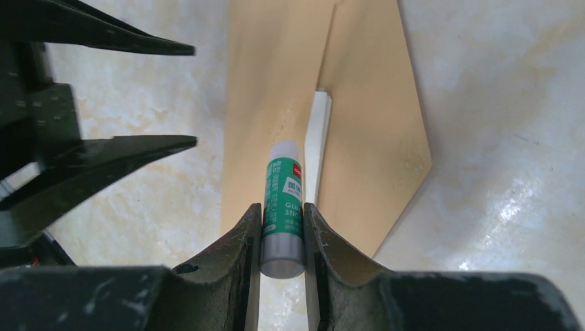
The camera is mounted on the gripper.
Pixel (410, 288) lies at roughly 32 millimetres from the camera.
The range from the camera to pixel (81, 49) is 353 millimetres.
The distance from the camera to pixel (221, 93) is 258 millimetres.
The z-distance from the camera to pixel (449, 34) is 170 millimetres.
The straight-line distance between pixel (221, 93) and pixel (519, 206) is 228 millimetres.
